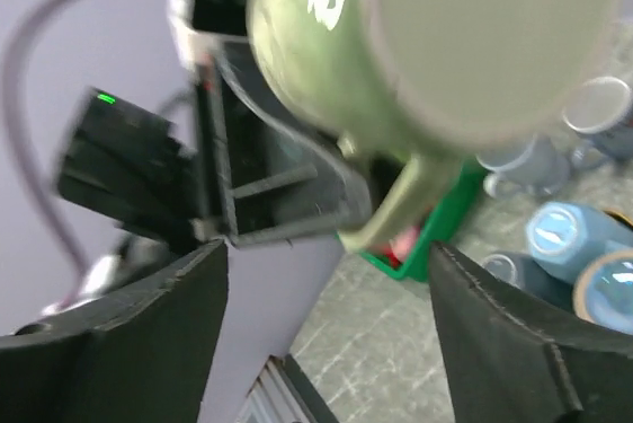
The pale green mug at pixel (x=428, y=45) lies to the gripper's right.
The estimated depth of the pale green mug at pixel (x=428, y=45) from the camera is 95 mm.
